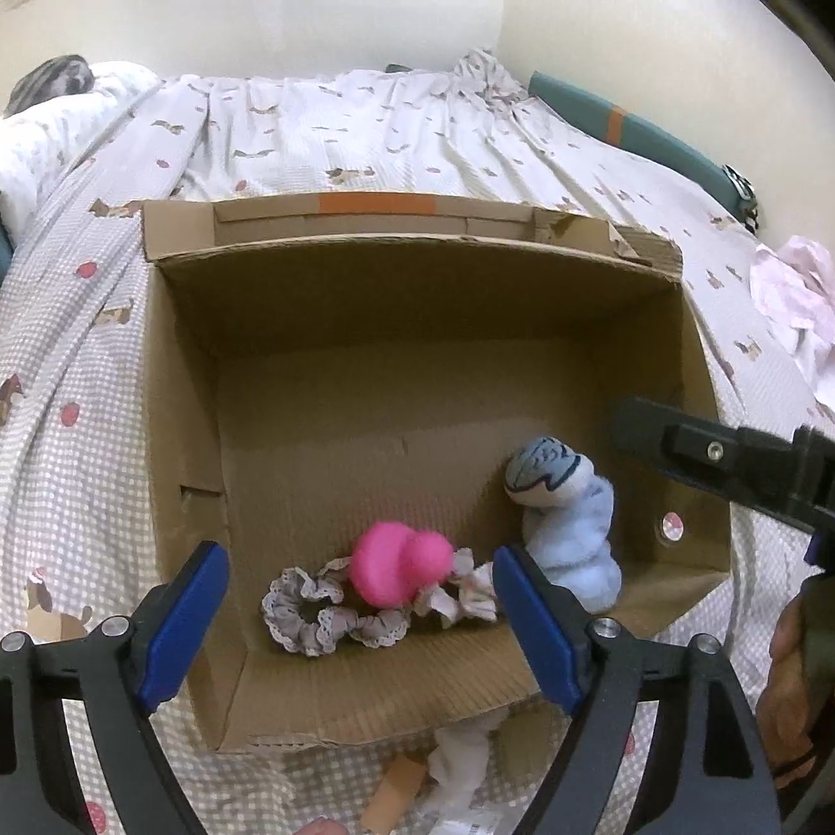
[request] Which sits closer to the frame's left border: the pink rubber duck @ (395,561) or the light blue plush toy @ (570,505)?
[reply] The pink rubber duck.
[request] Which border of the frame, right or left, lies nearest the light blue plush toy @ (570,505)?
[reply] Right.
